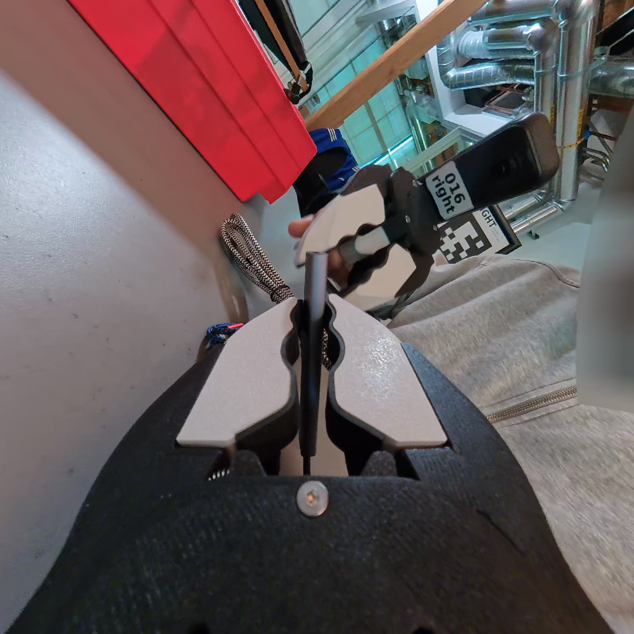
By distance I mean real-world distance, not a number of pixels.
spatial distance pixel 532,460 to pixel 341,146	270.8 centimeters
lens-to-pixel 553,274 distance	32.4 centimeters
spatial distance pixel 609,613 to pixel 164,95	51.2 centimeters
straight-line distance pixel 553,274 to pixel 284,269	32.9 centimeters
